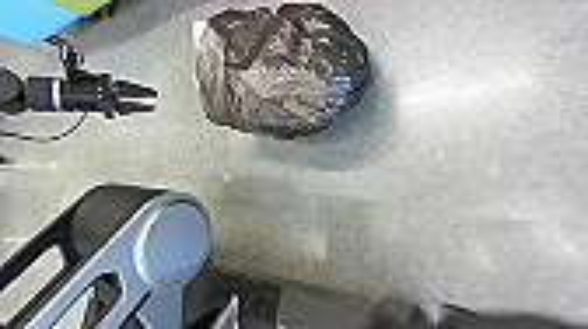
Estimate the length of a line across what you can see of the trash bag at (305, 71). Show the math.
True size ~ 33.6 cm
Edges: (197, 71), (369, 71)
Size in the image = 369 - 197 = 172 px
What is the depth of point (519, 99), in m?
0.532
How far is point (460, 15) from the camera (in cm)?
60.1
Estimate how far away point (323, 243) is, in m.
0.693
